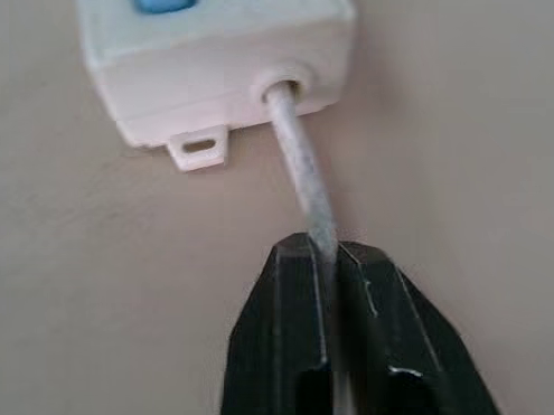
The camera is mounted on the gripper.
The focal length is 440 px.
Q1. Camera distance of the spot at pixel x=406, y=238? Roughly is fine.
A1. 11 centimetres

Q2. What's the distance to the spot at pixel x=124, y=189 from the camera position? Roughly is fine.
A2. 12 centimetres

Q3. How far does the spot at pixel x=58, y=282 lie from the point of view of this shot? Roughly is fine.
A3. 11 centimetres

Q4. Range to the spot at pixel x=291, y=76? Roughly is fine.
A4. 11 centimetres

